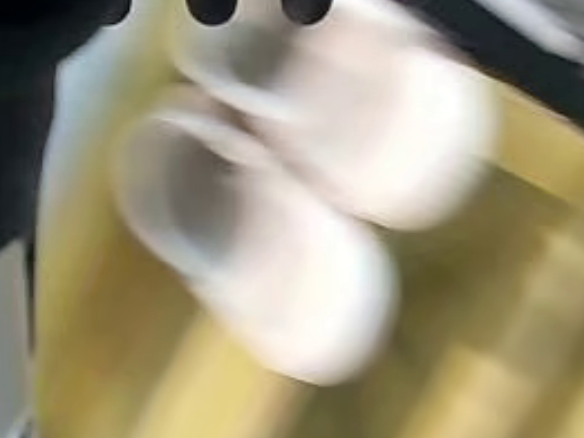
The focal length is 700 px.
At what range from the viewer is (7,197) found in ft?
0.20

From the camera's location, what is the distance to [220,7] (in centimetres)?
17.6

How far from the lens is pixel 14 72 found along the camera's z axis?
0.179 ft

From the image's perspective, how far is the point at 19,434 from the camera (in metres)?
0.08

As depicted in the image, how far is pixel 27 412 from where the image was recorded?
0.256 ft

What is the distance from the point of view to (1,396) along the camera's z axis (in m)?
0.07

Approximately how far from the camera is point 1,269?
6.4 cm
